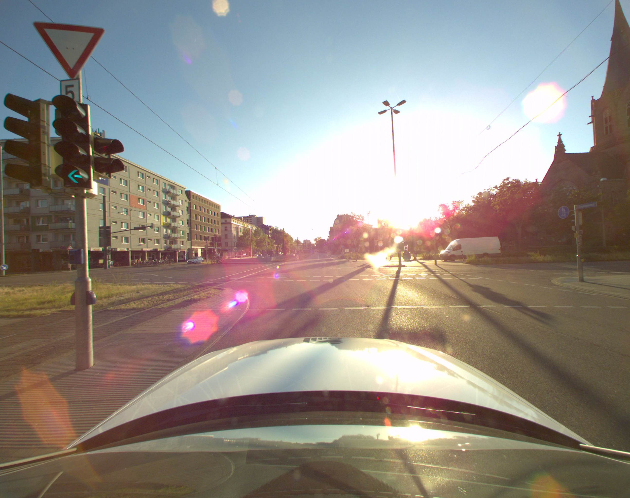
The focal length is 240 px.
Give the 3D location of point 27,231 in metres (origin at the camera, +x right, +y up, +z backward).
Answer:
(-45.91, 2.58, -37.12)

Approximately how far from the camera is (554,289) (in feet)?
29.5

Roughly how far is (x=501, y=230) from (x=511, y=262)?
3484 cm

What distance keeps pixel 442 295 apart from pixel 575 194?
46.2 m

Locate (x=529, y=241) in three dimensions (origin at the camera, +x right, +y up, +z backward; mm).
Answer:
(61784, 1885, -69340)

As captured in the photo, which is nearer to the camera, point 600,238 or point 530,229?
point 600,238

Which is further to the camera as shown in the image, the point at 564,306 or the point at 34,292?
the point at 34,292

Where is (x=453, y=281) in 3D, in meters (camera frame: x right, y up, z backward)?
(6.25, -1.57, -10.97)

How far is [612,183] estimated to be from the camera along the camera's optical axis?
2156 inches

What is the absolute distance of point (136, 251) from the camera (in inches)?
2039

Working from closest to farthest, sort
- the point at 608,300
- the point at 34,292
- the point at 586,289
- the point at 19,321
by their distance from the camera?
the point at 19,321, the point at 608,300, the point at 586,289, the point at 34,292

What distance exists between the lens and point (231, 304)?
22.8 ft

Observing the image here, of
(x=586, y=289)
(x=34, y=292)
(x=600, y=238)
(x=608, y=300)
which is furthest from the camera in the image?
(x=600, y=238)

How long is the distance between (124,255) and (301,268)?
5302 cm

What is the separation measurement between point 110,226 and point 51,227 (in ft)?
24.0

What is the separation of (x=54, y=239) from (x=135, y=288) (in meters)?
43.8

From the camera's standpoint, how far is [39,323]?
576 centimetres

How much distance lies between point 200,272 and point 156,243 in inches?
1788

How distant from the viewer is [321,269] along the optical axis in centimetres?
1942

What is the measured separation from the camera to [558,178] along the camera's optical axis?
210ft

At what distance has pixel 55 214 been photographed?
122ft

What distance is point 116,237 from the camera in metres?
44.1

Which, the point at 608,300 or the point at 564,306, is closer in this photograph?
the point at 564,306
